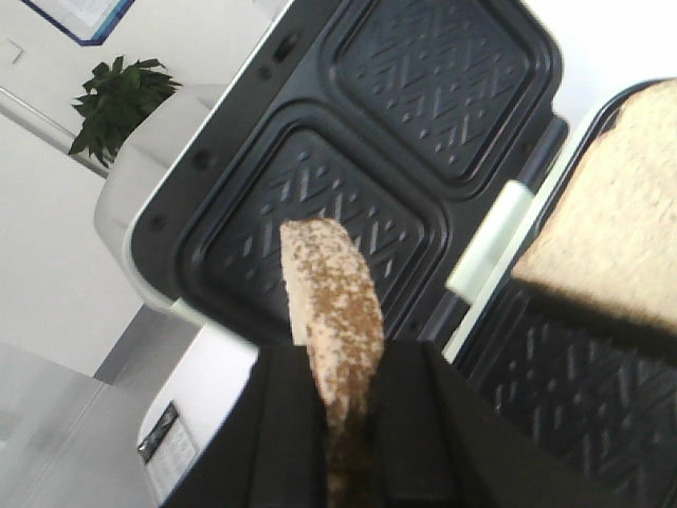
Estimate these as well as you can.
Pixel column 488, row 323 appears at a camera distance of 0.299 m.
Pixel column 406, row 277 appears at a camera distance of 0.310 m.
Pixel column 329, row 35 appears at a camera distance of 0.276 m.
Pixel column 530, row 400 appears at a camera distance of 0.257 m.
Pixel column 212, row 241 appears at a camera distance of 0.264 m.
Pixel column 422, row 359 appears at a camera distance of 0.106 m.
